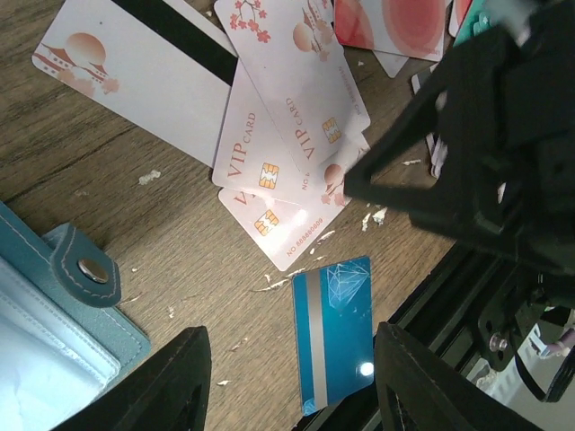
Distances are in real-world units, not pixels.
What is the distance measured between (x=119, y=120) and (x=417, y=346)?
13.0 centimetres

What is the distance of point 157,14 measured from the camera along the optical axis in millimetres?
138

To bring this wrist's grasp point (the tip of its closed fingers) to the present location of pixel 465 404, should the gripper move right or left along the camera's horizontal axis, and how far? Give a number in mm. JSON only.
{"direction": "right", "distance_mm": 27}

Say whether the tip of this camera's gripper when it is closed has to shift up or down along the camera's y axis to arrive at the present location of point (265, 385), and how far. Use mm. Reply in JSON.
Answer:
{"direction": "down", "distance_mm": 54}

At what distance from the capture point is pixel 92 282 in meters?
0.103

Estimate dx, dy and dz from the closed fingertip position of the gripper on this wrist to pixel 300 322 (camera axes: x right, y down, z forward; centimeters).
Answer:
(0.5, 2.2, 9.7)

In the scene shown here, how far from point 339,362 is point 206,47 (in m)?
0.182

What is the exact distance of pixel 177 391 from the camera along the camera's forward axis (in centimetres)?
6.8

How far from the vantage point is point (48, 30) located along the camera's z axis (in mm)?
122

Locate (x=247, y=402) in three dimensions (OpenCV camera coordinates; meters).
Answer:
(-0.023, 0.096, 0.182)

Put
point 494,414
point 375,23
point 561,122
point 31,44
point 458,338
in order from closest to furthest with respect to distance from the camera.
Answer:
point 494,414 → point 561,122 → point 31,44 → point 375,23 → point 458,338

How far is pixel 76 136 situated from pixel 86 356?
0.084 meters

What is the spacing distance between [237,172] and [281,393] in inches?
4.83

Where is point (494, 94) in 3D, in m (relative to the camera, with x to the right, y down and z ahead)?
(0.063, -0.038, 0.108)

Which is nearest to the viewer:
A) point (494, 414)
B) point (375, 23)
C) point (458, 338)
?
point (494, 414)

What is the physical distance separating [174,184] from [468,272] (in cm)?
22.8

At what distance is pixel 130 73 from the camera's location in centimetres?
13.6

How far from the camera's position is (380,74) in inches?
7.82

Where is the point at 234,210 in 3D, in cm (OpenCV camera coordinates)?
(-2.7, -0.4, 16.5)

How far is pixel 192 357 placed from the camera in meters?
0.077

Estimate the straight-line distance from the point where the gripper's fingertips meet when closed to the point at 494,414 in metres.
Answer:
0.052

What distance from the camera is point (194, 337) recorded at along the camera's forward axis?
0.083m

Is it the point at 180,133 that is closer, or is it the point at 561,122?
the point at 561,122

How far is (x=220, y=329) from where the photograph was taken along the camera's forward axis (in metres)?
0.169

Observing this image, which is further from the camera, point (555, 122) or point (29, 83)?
point (29, 83)

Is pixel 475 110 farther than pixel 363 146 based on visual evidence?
No

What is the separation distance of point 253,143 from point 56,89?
3.10 inches
